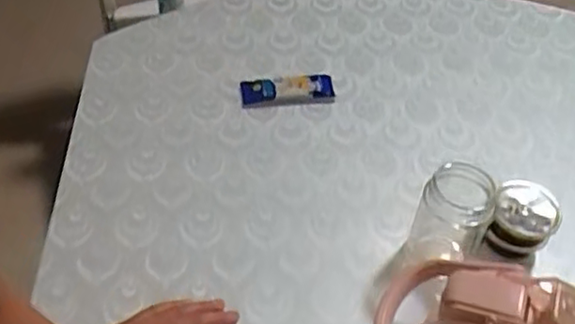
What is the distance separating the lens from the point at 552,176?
0.789 metres

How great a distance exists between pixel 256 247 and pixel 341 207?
108mm

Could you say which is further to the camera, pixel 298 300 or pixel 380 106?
pixel 380 106

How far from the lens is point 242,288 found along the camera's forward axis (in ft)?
2.176

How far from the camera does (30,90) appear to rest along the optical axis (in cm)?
169.8

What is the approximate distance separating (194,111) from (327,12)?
0.280 m

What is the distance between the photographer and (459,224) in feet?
2.004

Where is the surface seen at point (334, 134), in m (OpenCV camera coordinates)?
(0.058, -0.034, 0.821)

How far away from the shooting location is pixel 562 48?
0.912 metres

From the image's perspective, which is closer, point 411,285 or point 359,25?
point 411,285

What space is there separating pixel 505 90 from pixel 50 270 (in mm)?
603

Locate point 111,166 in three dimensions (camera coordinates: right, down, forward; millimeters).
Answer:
(-209, 6, 770)

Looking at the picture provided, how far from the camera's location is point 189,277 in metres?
0.661

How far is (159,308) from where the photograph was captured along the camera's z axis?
61.7cm

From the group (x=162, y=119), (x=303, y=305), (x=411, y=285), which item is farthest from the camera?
(x=162, y=119)

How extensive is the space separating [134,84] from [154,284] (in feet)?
1.008

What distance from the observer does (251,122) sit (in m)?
0.834

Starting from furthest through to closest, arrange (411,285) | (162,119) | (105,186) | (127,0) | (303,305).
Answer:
(127,0), (162,119), (105,186), (303,305), (411,285)

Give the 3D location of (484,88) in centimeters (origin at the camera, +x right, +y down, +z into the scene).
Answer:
(26.5, -9.9, 88.3)

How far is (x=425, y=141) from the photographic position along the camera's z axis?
32.46 inches

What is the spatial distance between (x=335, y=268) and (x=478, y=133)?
0.899 feet

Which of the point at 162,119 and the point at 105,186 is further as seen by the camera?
the point at 162,119

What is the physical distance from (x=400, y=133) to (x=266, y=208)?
0.704ft
